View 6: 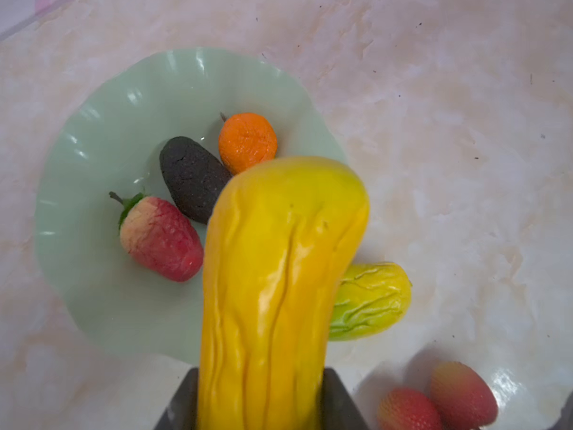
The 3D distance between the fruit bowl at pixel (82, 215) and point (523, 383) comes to 34.6 centimeters.
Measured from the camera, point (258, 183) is 7.6 centimeters away.
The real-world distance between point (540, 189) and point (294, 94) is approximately 22.4 centimeters.
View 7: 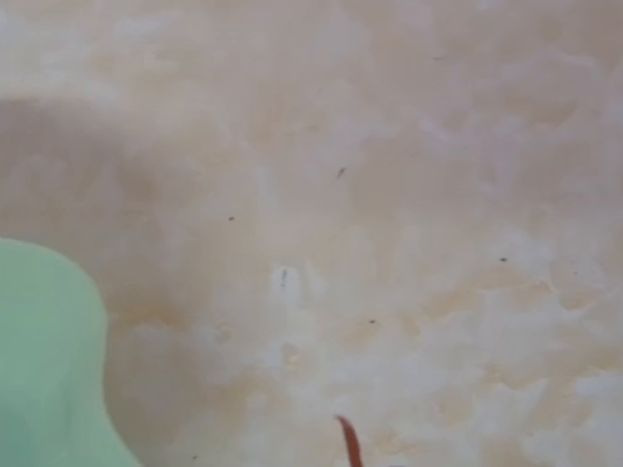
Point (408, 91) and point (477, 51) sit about 3.5 centimeters from each other.
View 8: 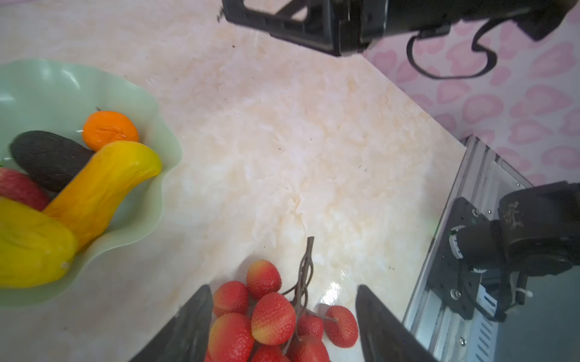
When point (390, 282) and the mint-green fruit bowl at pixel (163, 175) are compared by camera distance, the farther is point (390, 282).
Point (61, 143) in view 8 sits 20.2 centimeters from the camera.
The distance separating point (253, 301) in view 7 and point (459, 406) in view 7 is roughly 8.6 centimeters.
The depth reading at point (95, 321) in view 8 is 19.0 centimeters.
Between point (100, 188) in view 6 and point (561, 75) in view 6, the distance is 43.4 centimeters.
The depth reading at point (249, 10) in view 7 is 27.5 centimeters.
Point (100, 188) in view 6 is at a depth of 25.0 centimeters.
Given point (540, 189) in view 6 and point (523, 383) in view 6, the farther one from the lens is point (540, 189) in view 6.
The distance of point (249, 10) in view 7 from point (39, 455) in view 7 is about 19.6 centimeters.
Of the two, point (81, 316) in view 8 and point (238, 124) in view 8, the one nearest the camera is point (81, 316) in view 8.
